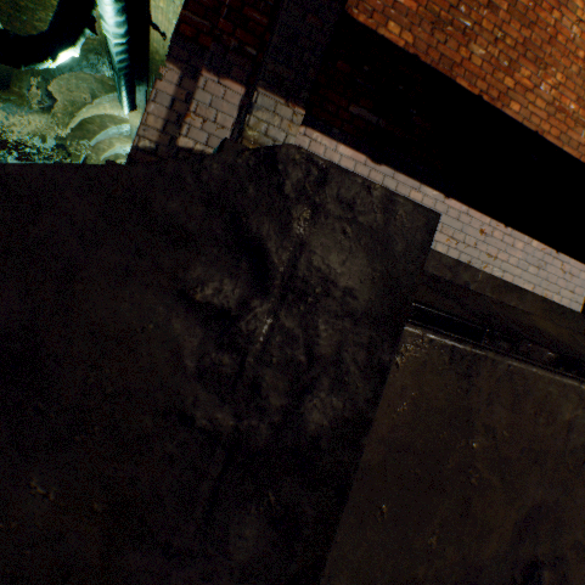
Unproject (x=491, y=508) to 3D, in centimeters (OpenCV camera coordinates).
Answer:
(56, 60, 119)

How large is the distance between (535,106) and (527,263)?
1653 mm

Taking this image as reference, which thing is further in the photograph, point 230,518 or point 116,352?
point 230,518

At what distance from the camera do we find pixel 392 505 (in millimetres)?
1055

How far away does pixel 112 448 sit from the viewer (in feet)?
2.47

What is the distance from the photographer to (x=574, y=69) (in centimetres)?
414

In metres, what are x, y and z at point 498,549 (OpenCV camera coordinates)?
(0.59, 0.73, 1.22)

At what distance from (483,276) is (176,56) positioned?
3.44 m

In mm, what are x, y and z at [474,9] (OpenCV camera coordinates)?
(1753, -2733, 3576)

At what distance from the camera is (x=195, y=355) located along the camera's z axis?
780 millimetres

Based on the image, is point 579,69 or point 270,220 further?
point 579,69

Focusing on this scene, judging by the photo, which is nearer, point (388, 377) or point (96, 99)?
point (388, 377)

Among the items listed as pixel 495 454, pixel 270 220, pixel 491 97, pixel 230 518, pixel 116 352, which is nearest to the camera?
pixel 116 352

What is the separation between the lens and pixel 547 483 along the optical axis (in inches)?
49.6

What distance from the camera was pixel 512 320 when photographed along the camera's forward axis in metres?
3.68

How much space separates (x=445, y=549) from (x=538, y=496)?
0.34 metres

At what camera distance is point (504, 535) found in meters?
1.22

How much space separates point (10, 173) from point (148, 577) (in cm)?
81

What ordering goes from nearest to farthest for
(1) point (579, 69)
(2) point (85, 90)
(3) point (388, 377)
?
1. (3) point (388, 377)
2. (1) point (579, 69)
3. (2) point (85, 90)

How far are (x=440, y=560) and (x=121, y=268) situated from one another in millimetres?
1135

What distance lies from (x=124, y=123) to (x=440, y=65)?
19.2m

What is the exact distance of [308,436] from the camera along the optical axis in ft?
2.96

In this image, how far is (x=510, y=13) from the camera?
3729 millimetres
